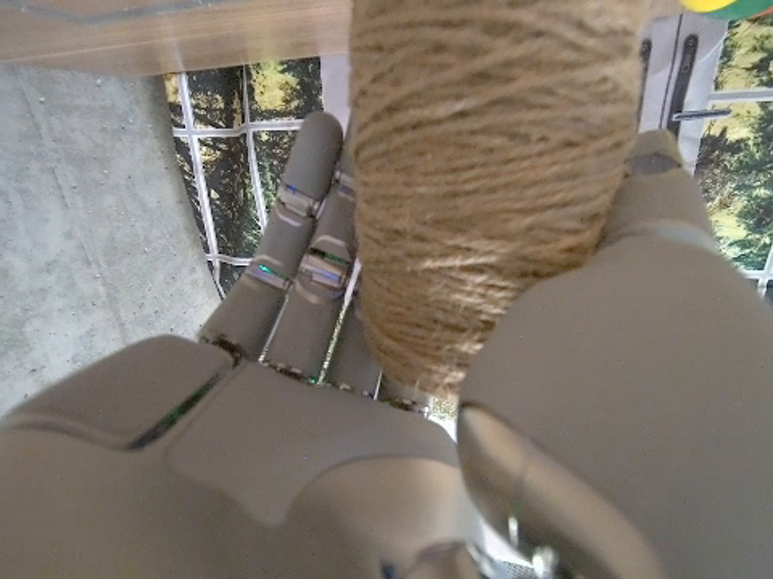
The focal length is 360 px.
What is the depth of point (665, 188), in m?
0.071
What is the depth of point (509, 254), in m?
0.068
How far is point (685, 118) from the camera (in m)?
0.430
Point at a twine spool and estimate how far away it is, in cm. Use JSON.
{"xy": [493, 94], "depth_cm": 6.1}
